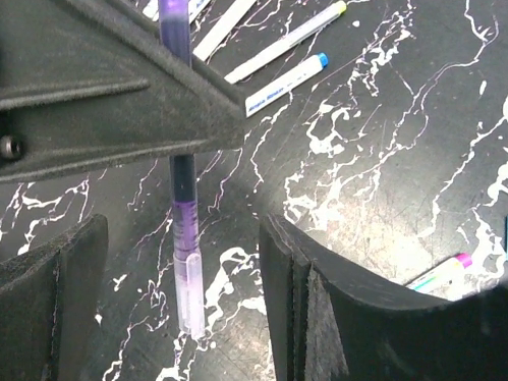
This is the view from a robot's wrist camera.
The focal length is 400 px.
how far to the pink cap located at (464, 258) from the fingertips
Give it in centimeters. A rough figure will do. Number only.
21
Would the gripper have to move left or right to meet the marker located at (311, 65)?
right
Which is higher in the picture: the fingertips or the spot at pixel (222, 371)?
the fingertips
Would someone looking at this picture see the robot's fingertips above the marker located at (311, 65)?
no
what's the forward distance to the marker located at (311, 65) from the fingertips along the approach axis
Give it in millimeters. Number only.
178
